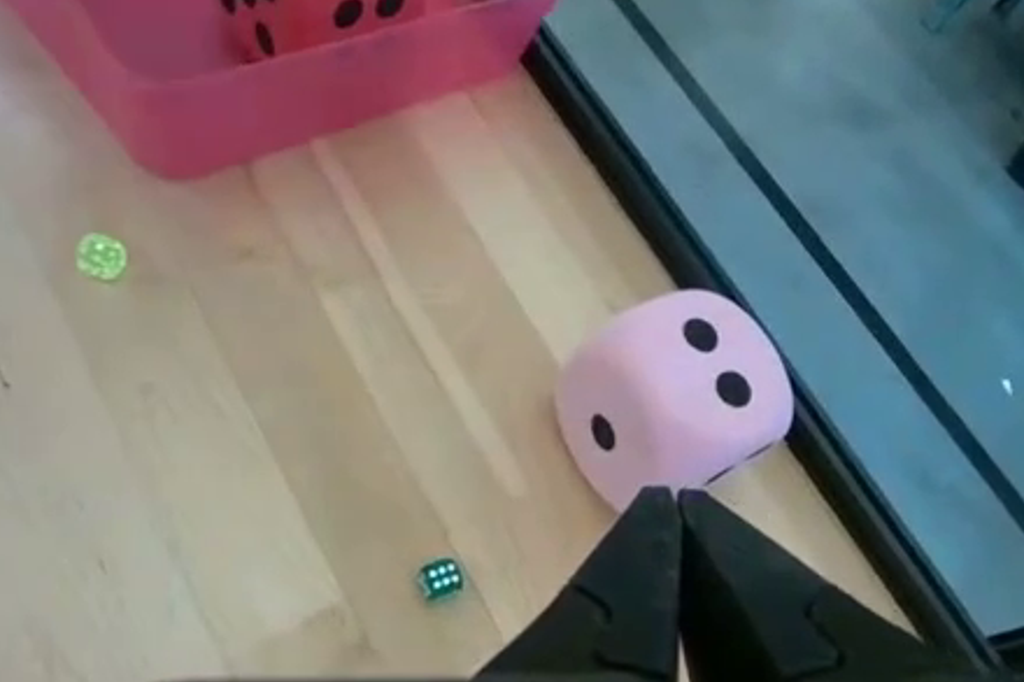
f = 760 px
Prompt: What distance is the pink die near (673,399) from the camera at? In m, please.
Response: roughly 0.314 meters

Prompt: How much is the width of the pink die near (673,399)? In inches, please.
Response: roughly 4.1 inches

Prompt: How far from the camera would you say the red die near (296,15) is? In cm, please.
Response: roughly 38.5 centimeters

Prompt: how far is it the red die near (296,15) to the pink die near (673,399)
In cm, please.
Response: roughly 28.0 centimeters

